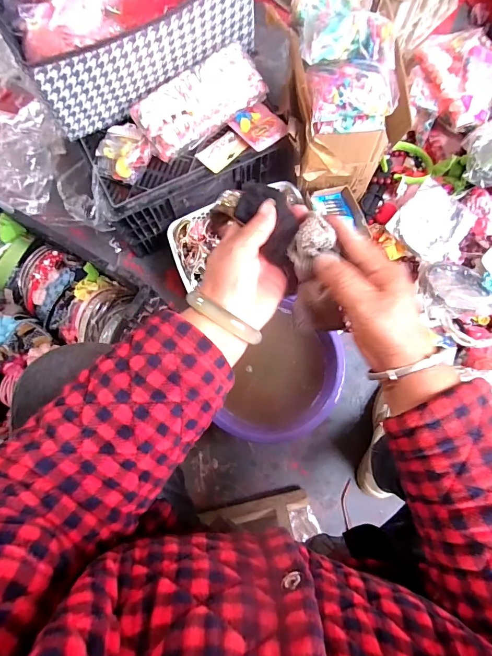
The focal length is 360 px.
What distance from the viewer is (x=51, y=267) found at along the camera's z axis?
664 mm

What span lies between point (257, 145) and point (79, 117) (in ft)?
1.054

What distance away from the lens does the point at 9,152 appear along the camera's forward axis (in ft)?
2.840

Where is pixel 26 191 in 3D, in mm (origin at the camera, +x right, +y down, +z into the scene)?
(-528, -327, 867)

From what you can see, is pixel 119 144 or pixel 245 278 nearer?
pixel 245 278

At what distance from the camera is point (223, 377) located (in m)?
0.299

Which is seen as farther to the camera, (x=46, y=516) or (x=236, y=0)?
(x=236, y=0)

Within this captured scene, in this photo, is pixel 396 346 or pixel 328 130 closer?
pixel 396 346

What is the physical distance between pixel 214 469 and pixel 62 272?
49.5cm

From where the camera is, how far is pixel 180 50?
24.08 inches

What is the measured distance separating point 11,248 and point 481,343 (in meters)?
0.928

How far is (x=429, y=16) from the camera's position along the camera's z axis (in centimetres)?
91.6

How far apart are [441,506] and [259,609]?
5.88 inches

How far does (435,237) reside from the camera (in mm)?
814

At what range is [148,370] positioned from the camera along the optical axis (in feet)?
0.900

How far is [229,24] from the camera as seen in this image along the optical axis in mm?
626

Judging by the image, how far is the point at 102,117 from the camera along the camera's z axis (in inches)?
26.39

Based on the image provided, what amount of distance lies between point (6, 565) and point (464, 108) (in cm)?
106.3

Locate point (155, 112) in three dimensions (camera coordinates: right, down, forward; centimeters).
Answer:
(-15.5, -37.2, 62.1)

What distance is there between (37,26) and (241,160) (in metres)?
0.369

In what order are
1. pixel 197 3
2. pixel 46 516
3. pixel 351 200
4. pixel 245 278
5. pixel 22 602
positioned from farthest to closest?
pixel 351 200 → pixel 197 3 → pixel 245 278 → pixel 46 516 → pixel 22 602

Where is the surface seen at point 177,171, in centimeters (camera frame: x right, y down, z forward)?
(-13.4, -30.6, 70.5)

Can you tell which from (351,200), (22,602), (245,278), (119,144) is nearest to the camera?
(22,602)
